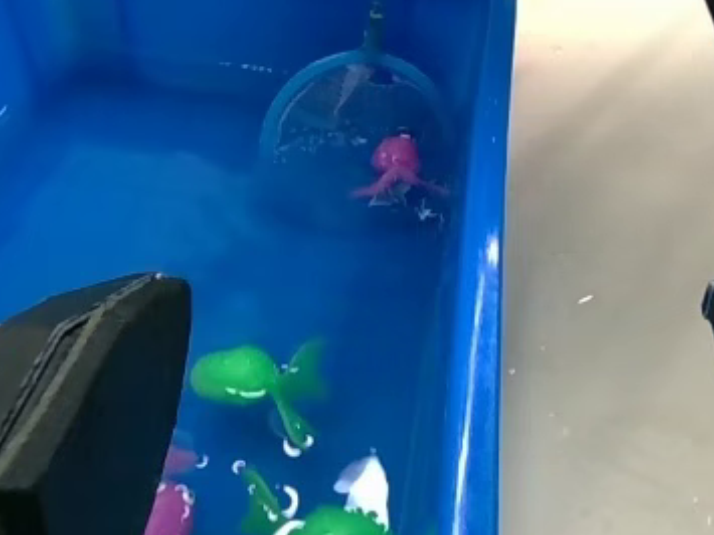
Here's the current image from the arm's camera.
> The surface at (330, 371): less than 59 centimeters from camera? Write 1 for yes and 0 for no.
1
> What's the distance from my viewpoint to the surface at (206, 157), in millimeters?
It's about 318 millimeters away.
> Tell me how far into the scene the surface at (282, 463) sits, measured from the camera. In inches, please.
8.5 inches, roughly.
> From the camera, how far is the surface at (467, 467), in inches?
Close to 6.0 inches.
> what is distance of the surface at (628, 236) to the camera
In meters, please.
0.321 meters, roughly.
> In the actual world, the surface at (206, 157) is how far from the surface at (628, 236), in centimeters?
About 17.4 centimeters, straight-line.
